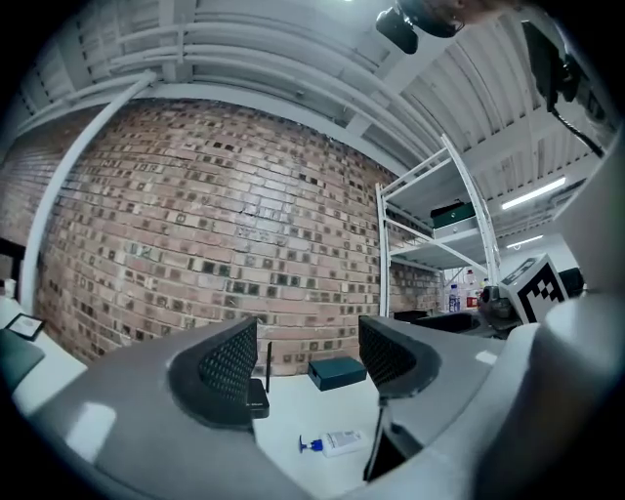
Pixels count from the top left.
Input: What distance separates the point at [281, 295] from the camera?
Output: Approx. 62.6cm.
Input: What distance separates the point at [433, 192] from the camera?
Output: Approx. 82.2cm.
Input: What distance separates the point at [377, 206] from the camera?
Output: Approx. 104.3cm.
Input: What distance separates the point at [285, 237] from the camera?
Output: Approx. 69.5cm.
